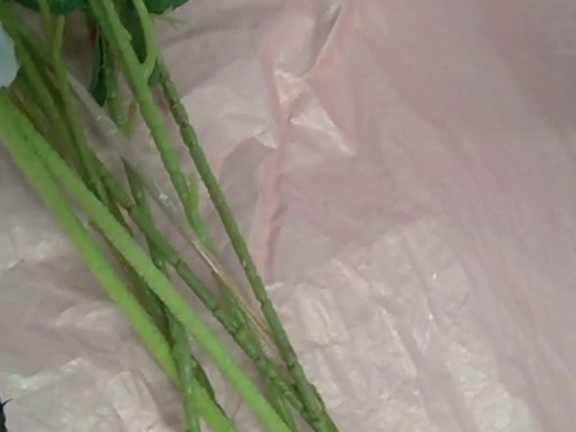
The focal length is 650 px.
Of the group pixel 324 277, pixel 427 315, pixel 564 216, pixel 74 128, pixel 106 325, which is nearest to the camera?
pixel 74 128

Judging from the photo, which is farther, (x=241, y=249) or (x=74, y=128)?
(x=241, y=249)

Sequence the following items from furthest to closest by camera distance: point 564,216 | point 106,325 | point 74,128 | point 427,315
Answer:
point 564,216 → point 427,315 → point 106,325 → point 74,128

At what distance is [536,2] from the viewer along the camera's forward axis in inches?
16.62

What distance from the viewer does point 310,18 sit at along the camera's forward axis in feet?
1.048

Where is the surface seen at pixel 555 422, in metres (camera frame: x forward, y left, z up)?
(0.352, -0.142, -0.108)

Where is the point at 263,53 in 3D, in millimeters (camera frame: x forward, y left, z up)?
(304, 11, 77)

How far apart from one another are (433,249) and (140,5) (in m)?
0.189

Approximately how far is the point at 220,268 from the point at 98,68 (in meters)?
0.090

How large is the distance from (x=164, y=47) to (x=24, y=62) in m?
0.073

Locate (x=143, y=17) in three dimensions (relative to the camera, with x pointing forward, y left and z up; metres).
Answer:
(0.234, 0.053, 0.073)

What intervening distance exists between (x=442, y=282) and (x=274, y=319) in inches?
4.33

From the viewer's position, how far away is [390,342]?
0.311 meters

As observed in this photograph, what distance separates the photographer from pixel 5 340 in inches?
9.11

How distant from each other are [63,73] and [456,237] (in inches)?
8.47

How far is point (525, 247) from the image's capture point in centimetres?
36.8

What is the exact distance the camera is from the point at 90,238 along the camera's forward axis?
23.2 centimetres

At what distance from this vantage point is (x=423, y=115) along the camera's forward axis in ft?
1.154

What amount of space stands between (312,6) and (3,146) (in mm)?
163

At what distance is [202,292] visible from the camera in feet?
0.816

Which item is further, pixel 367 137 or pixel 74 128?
pixel 367 137

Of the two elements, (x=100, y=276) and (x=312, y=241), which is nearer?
(x=100, y=276)

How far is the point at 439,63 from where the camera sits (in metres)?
0.367
